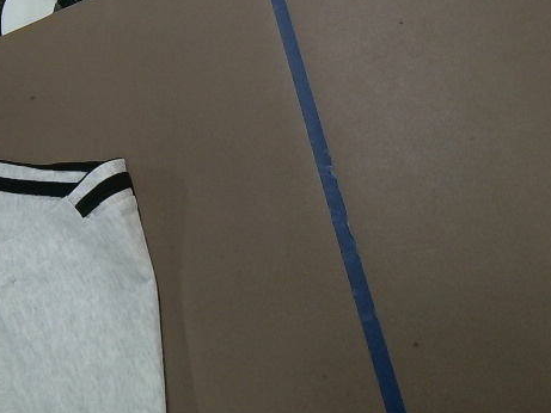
Between the point at 482,266 and the point at 253,173, the one that lies farther from the camera is the point at 253,173.
From the point at 275,337 to the point at 253,173 it is 111 mm.
Seen from the camera, the point at 383,104 lies at a depth of 373 mm.
The estimated depth of the point at 95,341 from the camera is 356 mm.
From where the picture was taken, the point at 207,196 is about 380 mm away.
